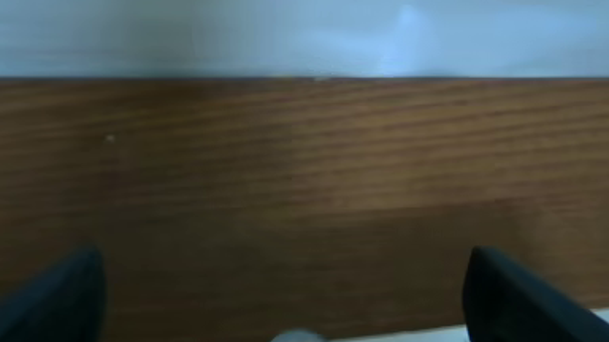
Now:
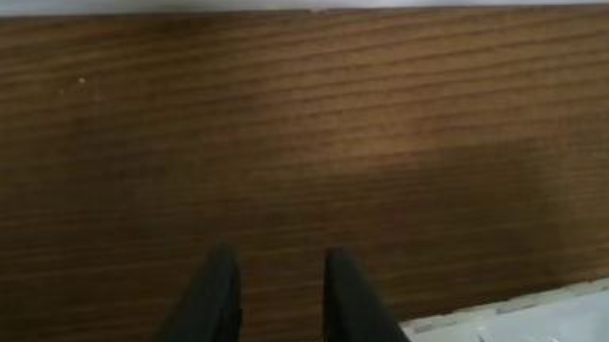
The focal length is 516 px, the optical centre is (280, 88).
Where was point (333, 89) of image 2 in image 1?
[334, 150]
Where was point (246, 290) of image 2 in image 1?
[254, 332]
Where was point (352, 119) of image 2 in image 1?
[351, 178]
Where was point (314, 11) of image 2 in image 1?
[318, 80]
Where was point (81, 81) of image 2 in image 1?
[109, 138]
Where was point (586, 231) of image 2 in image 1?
[560, 285]
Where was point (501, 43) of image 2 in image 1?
[484, 112]
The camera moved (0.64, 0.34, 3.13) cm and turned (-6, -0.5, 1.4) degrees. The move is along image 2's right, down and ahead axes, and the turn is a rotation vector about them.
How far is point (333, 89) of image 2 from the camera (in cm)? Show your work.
Same point in image 1: (334, 150)
Lens distortion: small
Without the rotation = (334, 150) rotated by (6, 0.5, -1.4) degrees = (339, 94)
Parallax in x = 339 − 333 = 6 px, too small to triangulate
Depth by eye ≈ 24.8 cm
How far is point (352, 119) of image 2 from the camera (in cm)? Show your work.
Same point in image 1: (351, 178)
Lens distortion: small
Without the rotation = (351, 178) rotated by (6, 0.5, -1.4) degrees = (356, 121)
Parallax in x = 356 − 352 = 4 px, too small to triangulate
Depth by eye ≈ 24.2 cm
